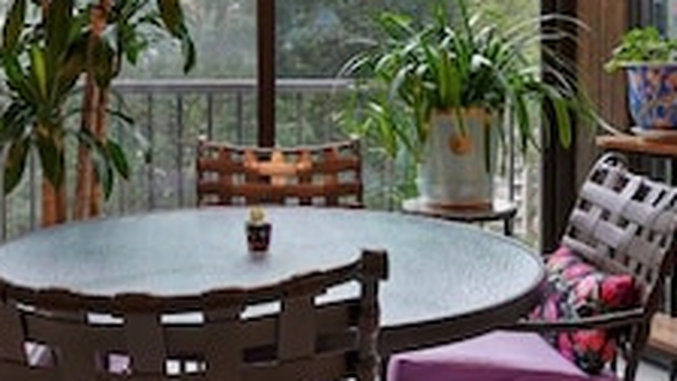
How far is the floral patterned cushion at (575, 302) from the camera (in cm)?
197.5
